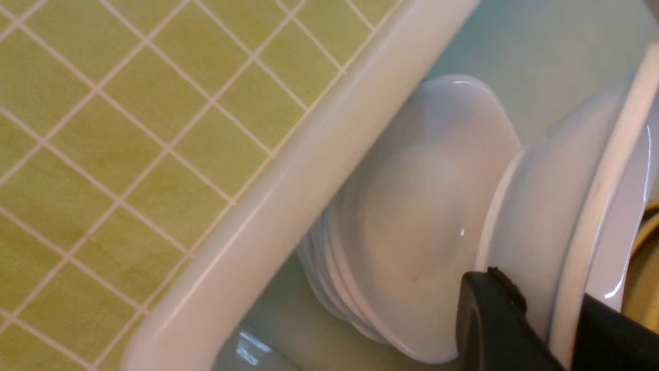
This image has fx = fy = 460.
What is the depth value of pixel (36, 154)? Roughly 0.241 meters.
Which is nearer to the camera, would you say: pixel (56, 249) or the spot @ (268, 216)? The spot @ (268, 216).
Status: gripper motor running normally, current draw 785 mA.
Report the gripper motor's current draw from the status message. 785 mA
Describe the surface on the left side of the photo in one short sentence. It is a yellow-green surface with a grid of pale lines, like tiles.
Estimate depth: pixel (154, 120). Roughly 0.264 meters.
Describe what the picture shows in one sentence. A dark gripper is at a white dish beside a stack of white dishes, behind a pale raised edge next to a yellow-green tiled surface.
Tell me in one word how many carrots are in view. Zero
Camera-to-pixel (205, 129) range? Roughly 0.274 meters.
